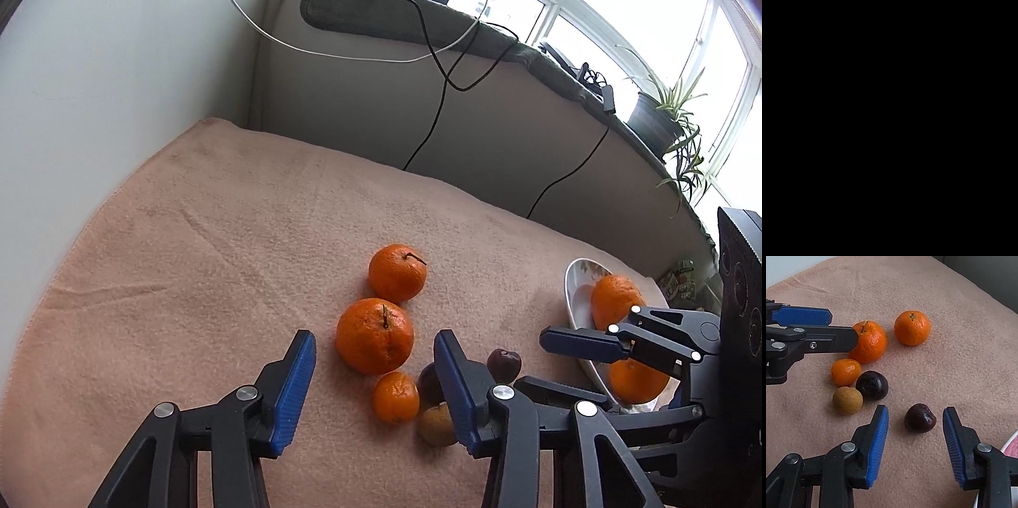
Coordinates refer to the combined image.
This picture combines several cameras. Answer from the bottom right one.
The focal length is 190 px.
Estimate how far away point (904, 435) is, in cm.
14.9
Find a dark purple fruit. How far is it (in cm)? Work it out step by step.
Location: (872, 385)
Edge pixels: (862, 373), (882, 398)
Size in the image = √((882 - 862)² + (398 - 373)²) = 32 px
Physical size ≈ 2.7 cm
Depth = focal length × physical size / size in the image = 190 × 2.7 / 32 = 16.0 cm
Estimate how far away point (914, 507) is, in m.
0.114
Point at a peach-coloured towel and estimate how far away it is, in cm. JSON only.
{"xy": [974, 360], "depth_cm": 19.3}
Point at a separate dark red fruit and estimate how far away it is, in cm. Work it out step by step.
Location: (920, 417)
Edge pixels: (907, 429), (931, 410)
Size in the image = √((931 - 907)² + (429 - 410)²) = 31 px
Physical size ≈ 2.4 cm
Depth = focal length × physical size / size in the image = 190 × 2.4 / 31 = 14.7 cm
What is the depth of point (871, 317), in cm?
21.7
